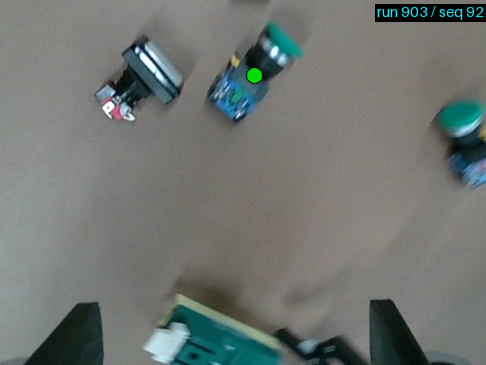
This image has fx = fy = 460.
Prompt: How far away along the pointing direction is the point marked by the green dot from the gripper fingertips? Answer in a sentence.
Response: Depth-wise, along the approach, the point marked by the green dot lies in front of the fingers by 20.4 centimeters.

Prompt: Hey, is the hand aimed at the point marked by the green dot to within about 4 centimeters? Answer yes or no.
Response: No

